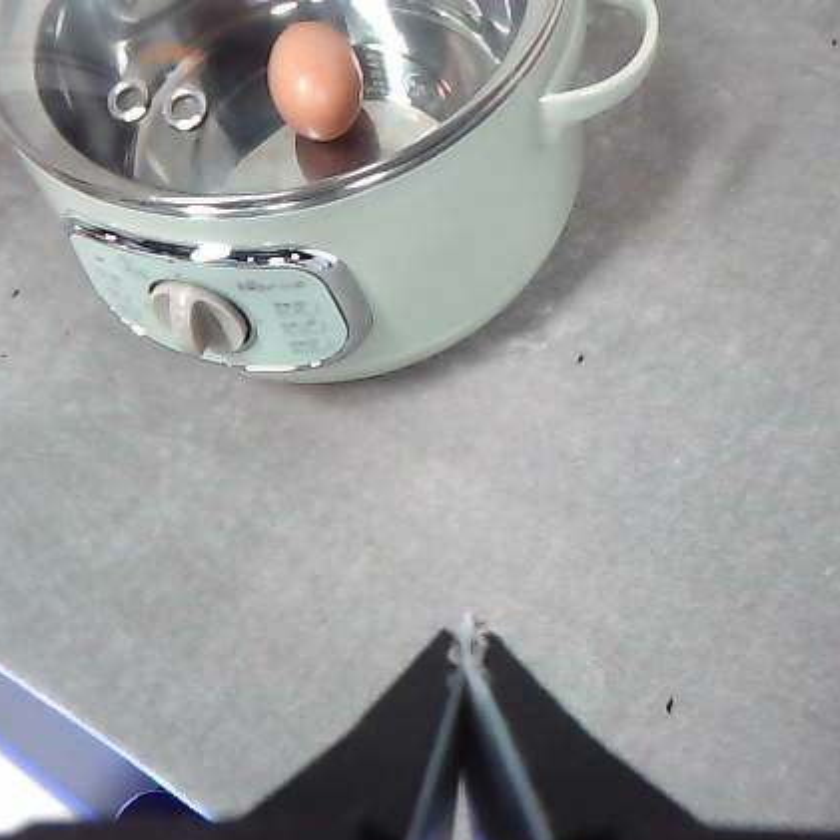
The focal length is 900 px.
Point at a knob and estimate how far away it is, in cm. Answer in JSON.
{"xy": [204, 324], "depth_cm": 35.2}
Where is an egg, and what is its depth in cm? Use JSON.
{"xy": [314, 70], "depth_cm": 40.2}
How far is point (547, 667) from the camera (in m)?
0.371
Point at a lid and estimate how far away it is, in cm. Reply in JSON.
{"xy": [136, 100], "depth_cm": 41.1}
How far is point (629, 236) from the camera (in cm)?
45.3
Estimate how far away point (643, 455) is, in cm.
40.4
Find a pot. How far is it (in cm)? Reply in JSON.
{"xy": [252, 248], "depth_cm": 32.5}
